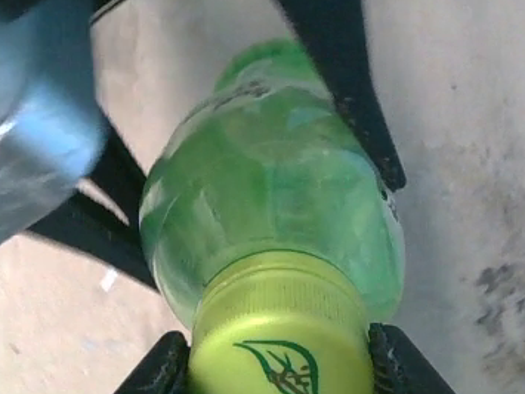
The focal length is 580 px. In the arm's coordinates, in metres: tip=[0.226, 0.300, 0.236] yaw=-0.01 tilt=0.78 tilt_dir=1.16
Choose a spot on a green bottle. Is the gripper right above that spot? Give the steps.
Green bottle: pixel (274, 200)
Spot straight below the gripper: (282, 358)
Gap right in the image ≈ 0.004 m
Gap up in the image ≈ 0.029 m
Image right, in the arm's axes = (cos(yaw), sin(yaw)) = (cos(-0.01), sin(-0.01)) = (1.000, -0.010)
Image up, in the arm's axes = (-sin(yaw), cos(yaw)) = (0.010, 1.000)
Move = gap right * image right + gap up * image up = 0.004 * (1.000, -0.010) + 0.029 * (0.010, 1.000) = (0.004, 0.029) m
Goal = tip + move = (0.226, 0.300) + (0.004, 0.029) = (0.230, 0.329) m
Length of the move = sqrt(0.004^2 + 0.029^2) = 0.029 m
Lined up (within 0.02 m)? 0.029 >= 0.02, so no
